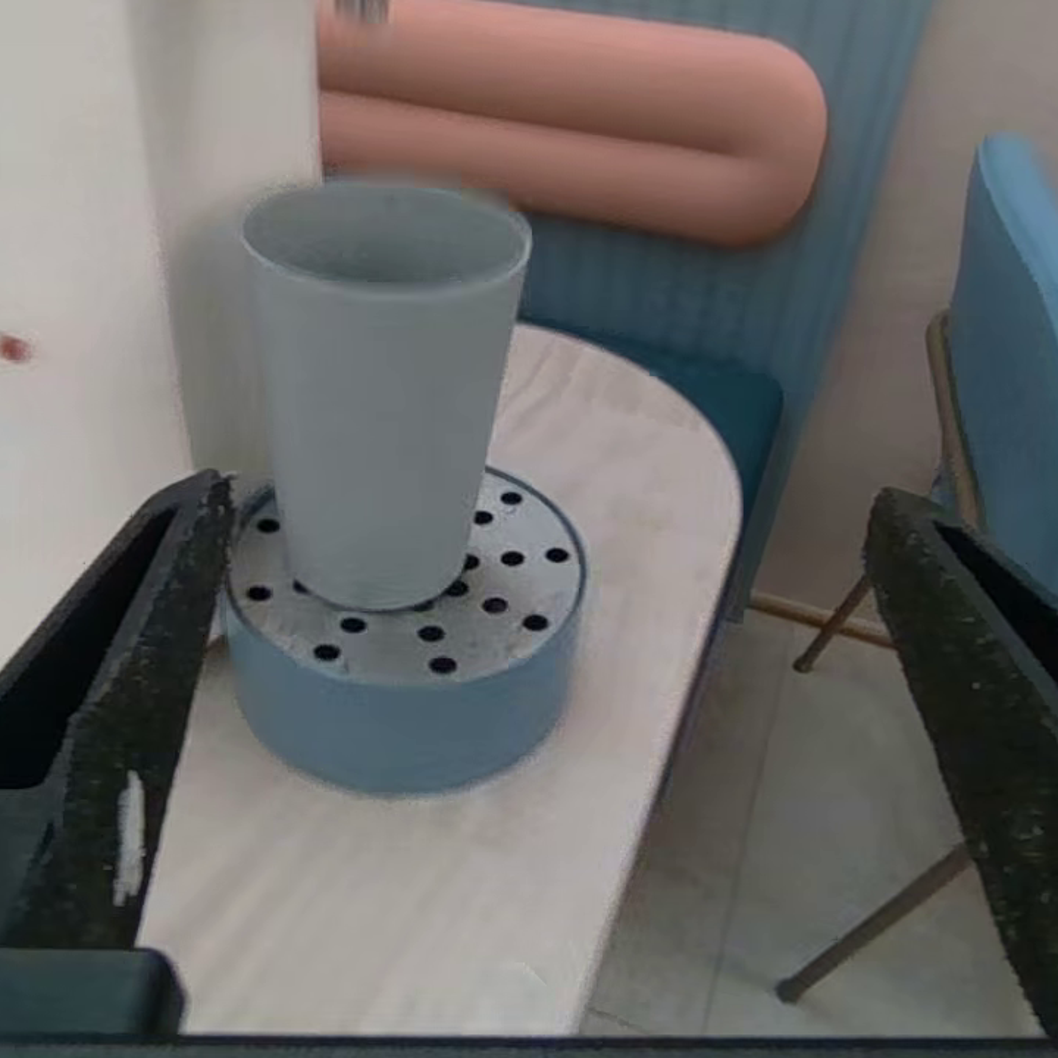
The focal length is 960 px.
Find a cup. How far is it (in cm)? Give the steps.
Pixel: (385, 259)
Endpoints: (387, 182), (387, 609)
Apparent size = 609 - 182 = 427 px
Physical size ≈ 13.1 cm
Distance from the camera = focal length × physical size / apparent size = 960 × 13.1 / 427 = 29.5 cm
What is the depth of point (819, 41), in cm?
101.2
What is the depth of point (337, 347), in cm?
25.1
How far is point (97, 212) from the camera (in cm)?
24.9
